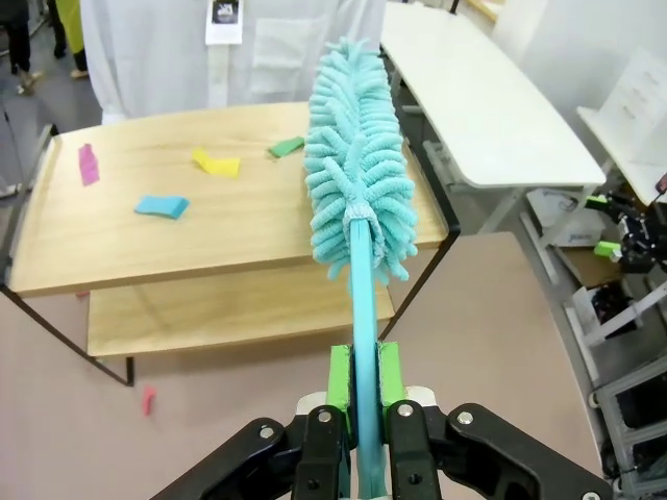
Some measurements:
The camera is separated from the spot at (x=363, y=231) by 16.8 centimetres.
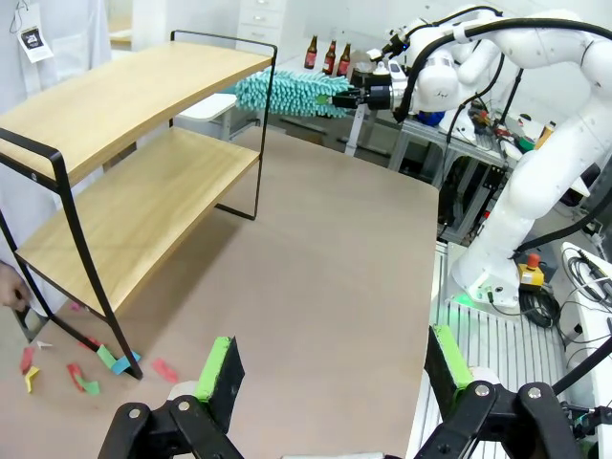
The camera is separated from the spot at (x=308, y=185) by 85.0 centimetres.
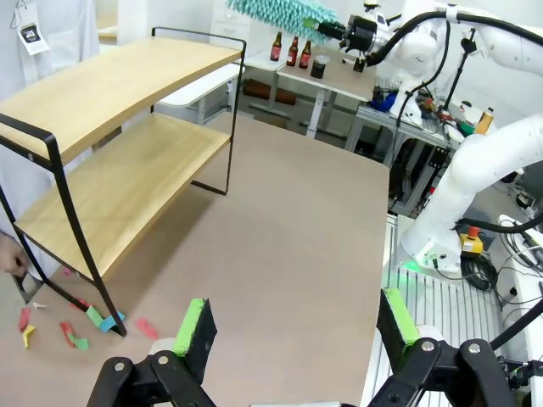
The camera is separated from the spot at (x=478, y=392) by 6.6 centimetres.
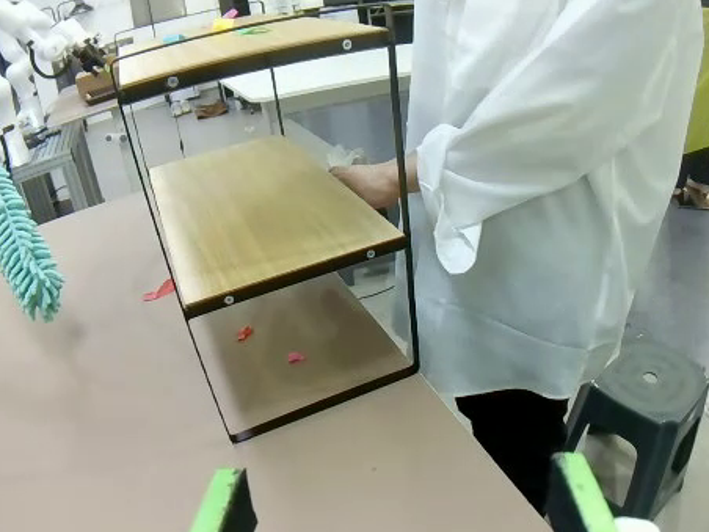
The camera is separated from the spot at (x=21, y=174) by 202.7 centimetres.
